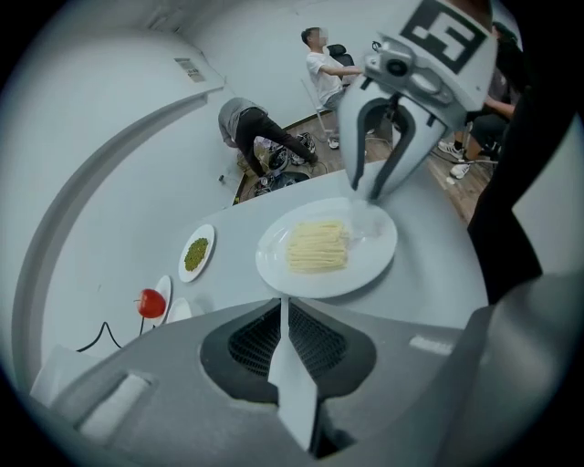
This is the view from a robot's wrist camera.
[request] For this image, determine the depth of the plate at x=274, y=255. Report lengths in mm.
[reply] 197 mm
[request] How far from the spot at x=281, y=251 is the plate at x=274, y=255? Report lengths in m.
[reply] 0.012 m
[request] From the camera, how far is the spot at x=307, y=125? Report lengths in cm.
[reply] 222.5 cm
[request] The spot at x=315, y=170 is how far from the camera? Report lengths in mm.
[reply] 1496 mm
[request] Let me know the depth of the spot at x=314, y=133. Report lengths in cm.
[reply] 194.2 cm
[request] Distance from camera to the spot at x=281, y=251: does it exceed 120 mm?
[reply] Yep
